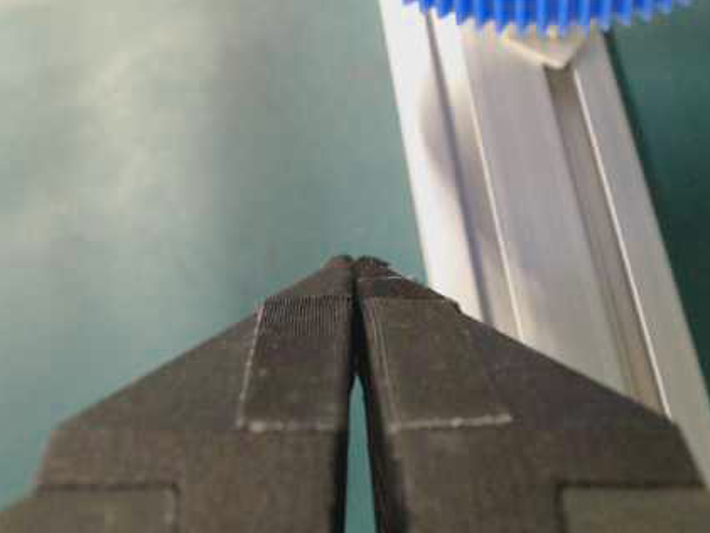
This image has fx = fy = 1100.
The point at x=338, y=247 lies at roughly 12 inches from the camera.
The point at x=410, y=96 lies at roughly 12 inches from the camera.
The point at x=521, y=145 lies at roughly 12 inches from the camera.
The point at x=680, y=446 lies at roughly 4 inches from the camera.
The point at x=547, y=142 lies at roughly 12 inches from the camera.
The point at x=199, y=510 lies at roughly 3 inches from the camera.
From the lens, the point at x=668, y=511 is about 3 inches away.
